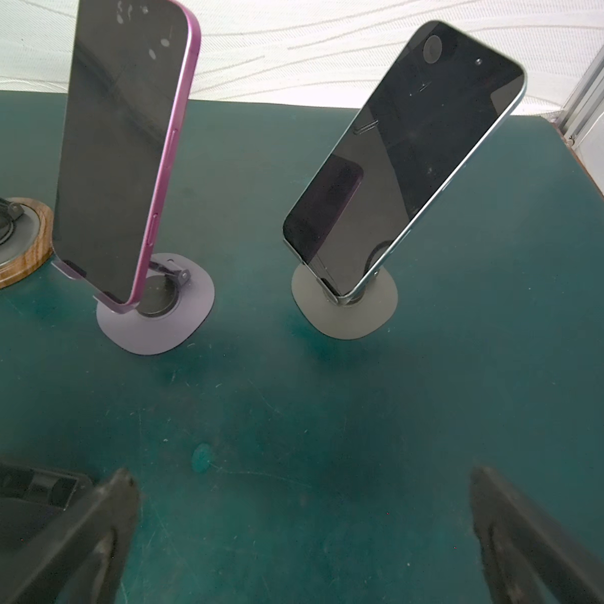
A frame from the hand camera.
Please tell me the depth of the lilac-grey stand at (171, 311) as seen from the camera.
=> 0.259 m.
Work out which of the grey oval stand at (349, 321) and the black phone at (450, 89) is closer to the camera.
=> The black phone.
What's the range from the camera to the pink phone at (138, 39)?
=> 0.153 m.
How wide must the gripper open to fit around the black phone at (450, 89)?
=> 0.069 m.
